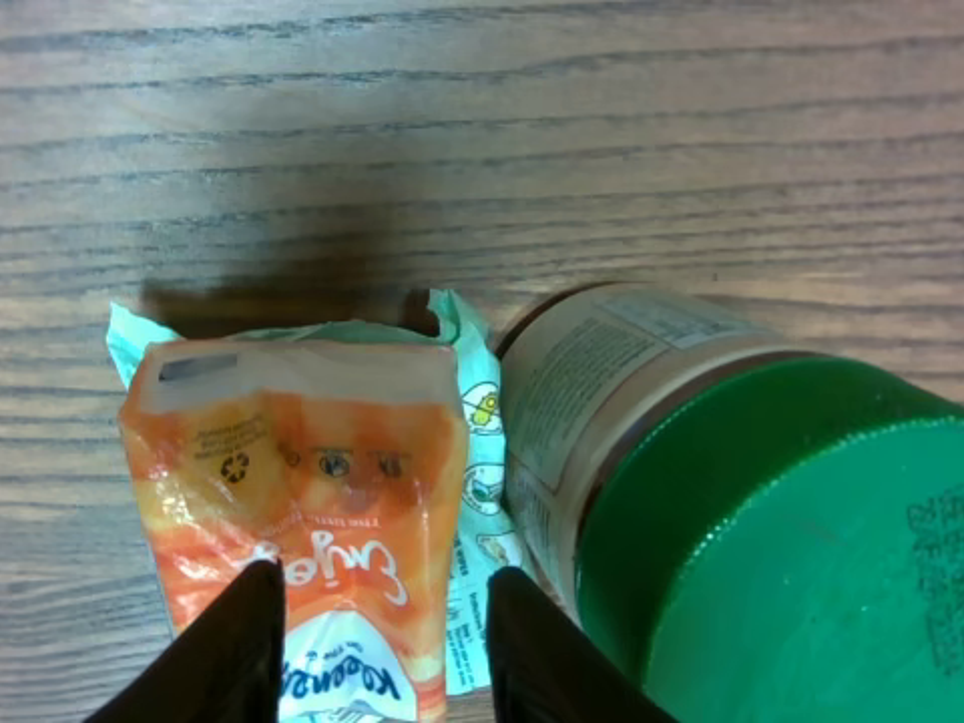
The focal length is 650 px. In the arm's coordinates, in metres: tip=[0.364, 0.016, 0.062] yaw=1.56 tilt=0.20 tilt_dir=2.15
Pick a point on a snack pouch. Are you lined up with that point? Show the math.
Snack pouch: pixel (298, 438)
Where the gripper would land: (347, 416)
Offset right in the image: about -0.012 m
Offset up in the image: about 0.019 m (measured in the arm's xy plane; from this camera angle, the point appears below the landing spot)
Image right, in the arm's axes = (cos(yaw), sin(yaw)) = (cos(1.56), sin(1.56)) = (0.011, 1.000)
Image up, in the arm's axes = (-sin(yaw), cos(yaw)) = (-1.000, 0.011)
Move = offset right * image right + offset up * image up = -0.012 * (0.011, 1.000) + 0.019 * (-1.000, 0.011) = (-0.019, -0.012) m
Goal = tip + move = (0.364, 0.016) + (-0.019, -0.012) = (0.345, 0.004) m
Distance to move = sqrt((-0.019)^2 + (-0.012)^2) = 0.022 m
Lined up (within 0.02 m)? 0.022 >= 0.02, so no
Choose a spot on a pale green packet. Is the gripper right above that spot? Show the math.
Pale green packet: pixel (489, 545)
Where the gripper would land: (347, 416)
Offset right in the image: about 0.027 m
Offset up in the image: about -0.019 m
Image right, in the arm's axes = (cos(yaw), sin(yaw)) = (cos(1.56), sin(1.56)) = (0.011, 1.000)
Image up, in the arm's axes = (-sin(yaw), cos(yaw)) = (-1.000, 0.011)
Move = offset right * image right + offset up * image up = 0.027 * (0.011, 1.000) + (-0.019) * (-1.000, 0.011) = (0.019, 0.027) m
Goal = tip + move = (0.364, 0.016) + (0.019, 0.027) = (0.383, 0.043) m
Distance to move = sqrt(0.019^2 + 0.027^2) = 0.033 m
Lined up (within 0.02 m)? 0.033 >= 0.02, so no
